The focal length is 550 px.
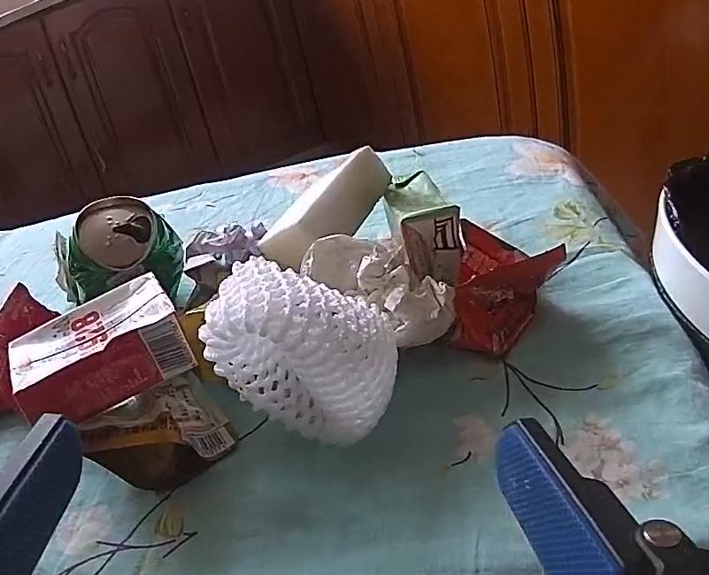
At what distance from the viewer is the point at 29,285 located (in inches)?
16.47

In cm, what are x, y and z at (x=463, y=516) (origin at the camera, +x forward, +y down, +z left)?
(19.3, 8.7, -4.3)

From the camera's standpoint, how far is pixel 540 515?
0.092m

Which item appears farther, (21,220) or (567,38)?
(21,220)

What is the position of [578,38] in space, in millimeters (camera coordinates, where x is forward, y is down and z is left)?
(746, -383, -364)

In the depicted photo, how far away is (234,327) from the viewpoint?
0.195 meters

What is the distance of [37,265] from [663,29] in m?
0.817

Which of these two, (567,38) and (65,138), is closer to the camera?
(567,38)

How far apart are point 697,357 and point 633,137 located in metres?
0.645

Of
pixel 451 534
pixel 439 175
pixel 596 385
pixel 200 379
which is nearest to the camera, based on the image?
pixel 451 534

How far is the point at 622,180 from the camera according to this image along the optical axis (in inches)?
31.96

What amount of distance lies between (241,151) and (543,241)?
142.1cm

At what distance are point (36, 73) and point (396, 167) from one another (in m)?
1.248

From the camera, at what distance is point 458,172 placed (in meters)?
0.427

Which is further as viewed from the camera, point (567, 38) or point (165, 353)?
point (567, 38)

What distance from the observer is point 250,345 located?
0.662 ft

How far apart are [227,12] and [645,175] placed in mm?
1201

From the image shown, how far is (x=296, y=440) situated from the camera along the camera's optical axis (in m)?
0.244

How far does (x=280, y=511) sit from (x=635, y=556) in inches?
6.69

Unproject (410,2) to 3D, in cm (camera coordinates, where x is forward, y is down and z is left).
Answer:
(104.1, -59.9, -13.2)

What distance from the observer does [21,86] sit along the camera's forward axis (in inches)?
47.13

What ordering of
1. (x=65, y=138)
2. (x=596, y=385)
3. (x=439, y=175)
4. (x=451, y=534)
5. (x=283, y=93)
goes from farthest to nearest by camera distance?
(x=283, y=93)
(x=65, y=138)
(x=439, y=175)
(x=596, y=385)
(x=451, y=534)

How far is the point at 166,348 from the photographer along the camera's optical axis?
9.22 inches
